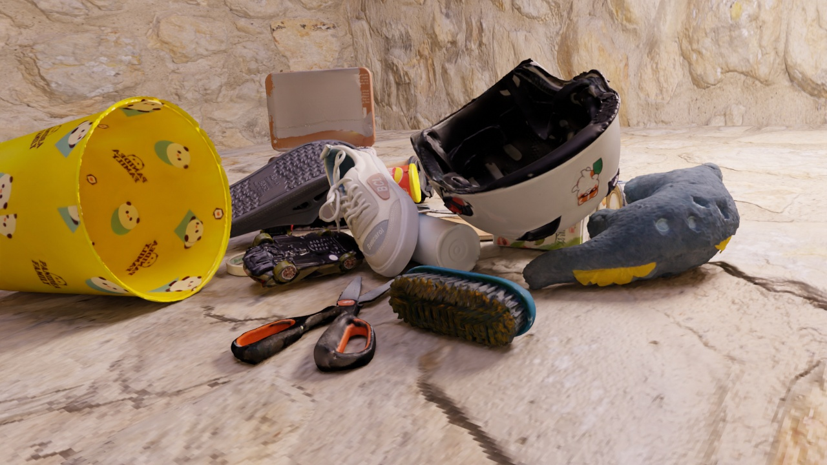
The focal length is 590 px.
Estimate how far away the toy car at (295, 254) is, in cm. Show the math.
Edge pixels: (242, 261), (362, 255)
True span across the view ≈ 14.6 cm
Span in the image = √((362 - 242)² + (261 - 255)²) = 120 px
Depth = focal length × true span / span in the image = 590 × 14.6 / 120 = 71.8 cm
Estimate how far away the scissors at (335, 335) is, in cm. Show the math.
Edge pixels: (235, 357), (392, 280)
True span across the view ≈ 17.0 cm
Span in the image = √((392 - 235)² + (357 - 280)²) = 175 px
Depth = focal length × true span / span in the image = 590 × 17.0 / 175 = 57.3 cm
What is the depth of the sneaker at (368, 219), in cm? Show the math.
Edge pixels: (320, 154), (415, 248)
True span across the view ≈ 16.9 cm
Span in the image = √((415 - 320)² + (248 - 154)²) = 134 px
Depth = focal length × true span / span in the image = 590 × 16.9 / 134 = 74.4 cm
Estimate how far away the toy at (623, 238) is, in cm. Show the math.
Edge pixels: (524, 267), (739, 226)
True span across the view ≈ 24.9 cm
Span in the image = √((739 - 524)² + (267 - 226)²) = 219 px
Depth = focal length × true span / span in the image = 590 × 24.9 / 219 = 67.1 cm
